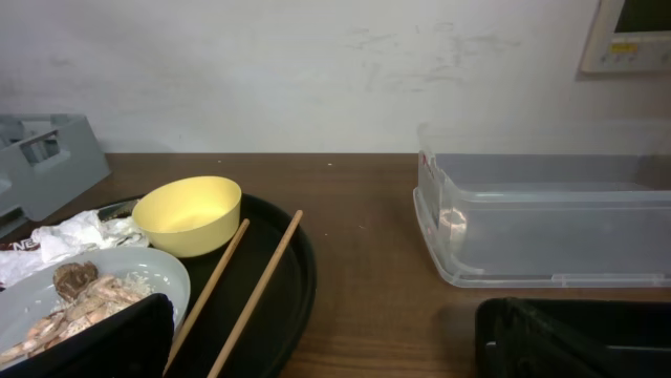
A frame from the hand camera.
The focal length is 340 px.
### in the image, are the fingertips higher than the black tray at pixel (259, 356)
yes

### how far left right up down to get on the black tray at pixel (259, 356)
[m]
left by 0.059 m, down by 0.163 m

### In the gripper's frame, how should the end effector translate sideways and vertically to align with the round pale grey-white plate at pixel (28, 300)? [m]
left by 0.289 m, down by 0.159 m

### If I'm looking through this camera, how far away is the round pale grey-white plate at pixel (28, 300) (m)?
0.320 m

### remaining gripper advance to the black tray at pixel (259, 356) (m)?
0.117 m

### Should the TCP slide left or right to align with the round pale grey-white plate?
left

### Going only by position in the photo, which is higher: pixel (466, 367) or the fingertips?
the fingertips

